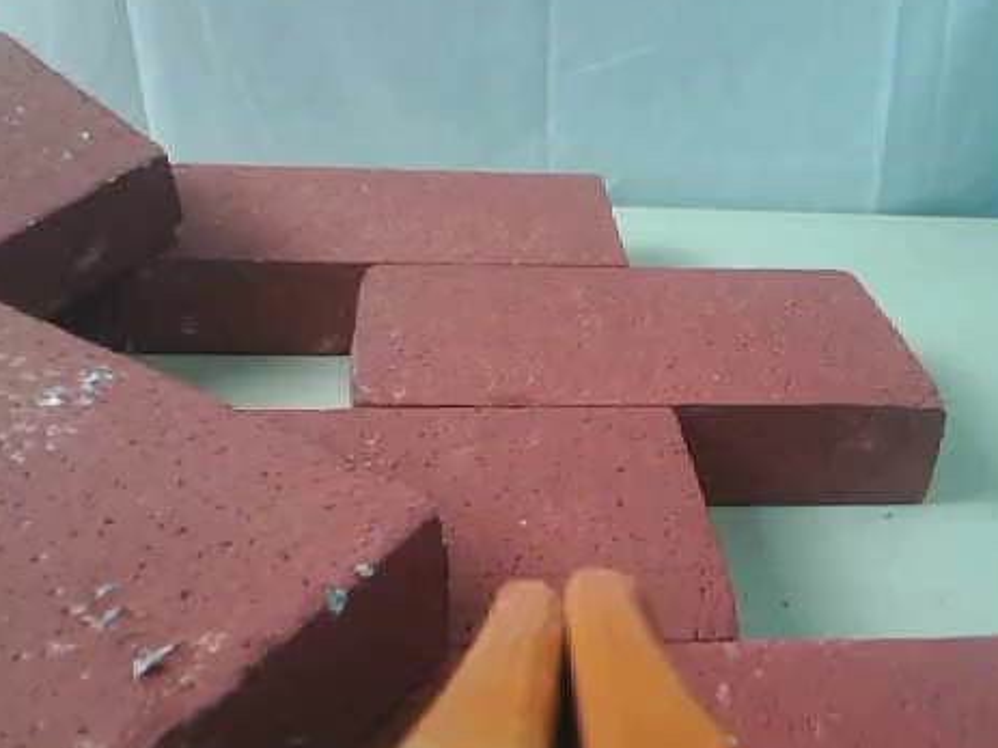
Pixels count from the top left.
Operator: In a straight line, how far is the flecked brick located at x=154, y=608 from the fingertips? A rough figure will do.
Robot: I'd put it at 15 centimeters.
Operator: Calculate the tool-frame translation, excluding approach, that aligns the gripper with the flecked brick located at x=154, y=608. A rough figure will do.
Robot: The gripper should go 9 centimeters to the left and 6 centimeters down.
